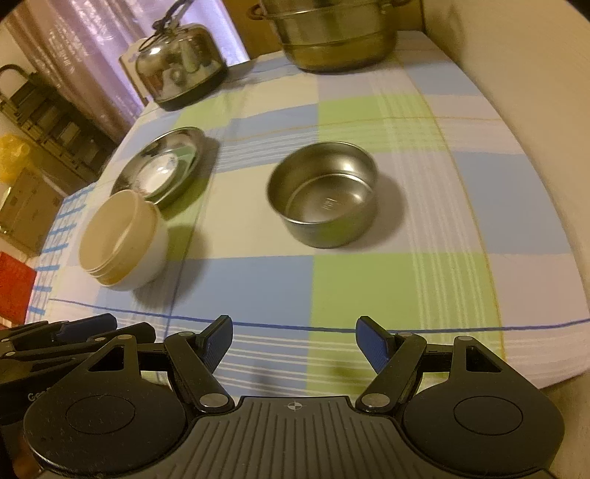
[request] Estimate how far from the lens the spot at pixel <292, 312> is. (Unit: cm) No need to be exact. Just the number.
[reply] 26
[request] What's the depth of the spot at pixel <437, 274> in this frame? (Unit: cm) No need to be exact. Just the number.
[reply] 23
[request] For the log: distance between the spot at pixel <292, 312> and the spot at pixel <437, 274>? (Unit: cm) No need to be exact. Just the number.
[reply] 14
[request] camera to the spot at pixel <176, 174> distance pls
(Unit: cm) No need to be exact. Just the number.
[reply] 42
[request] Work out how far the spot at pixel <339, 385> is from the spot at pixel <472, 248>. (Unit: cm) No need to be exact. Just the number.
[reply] 18
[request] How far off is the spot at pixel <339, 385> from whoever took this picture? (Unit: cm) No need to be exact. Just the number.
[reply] 21
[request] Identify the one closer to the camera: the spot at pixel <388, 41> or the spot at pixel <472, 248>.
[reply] spot at pixel <472, 248>
